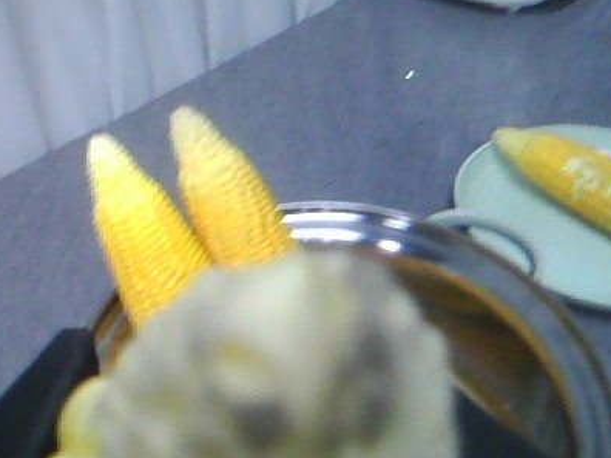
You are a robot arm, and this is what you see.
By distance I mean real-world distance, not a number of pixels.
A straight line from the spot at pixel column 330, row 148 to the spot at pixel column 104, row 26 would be 23.2 centimetres long.
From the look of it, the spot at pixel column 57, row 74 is 67.3 centimetres from the camera.
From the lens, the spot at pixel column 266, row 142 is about 70.1 centimetres away.
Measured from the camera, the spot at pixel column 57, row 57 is 66.4 centimetres away.
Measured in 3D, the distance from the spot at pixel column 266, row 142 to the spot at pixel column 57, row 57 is 20.4 centimetres.
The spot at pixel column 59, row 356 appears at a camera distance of 10.3 centimetres.
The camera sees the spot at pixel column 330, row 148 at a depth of 69.0 centimetres.
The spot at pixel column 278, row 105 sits 74.5 centimetres from the camera.
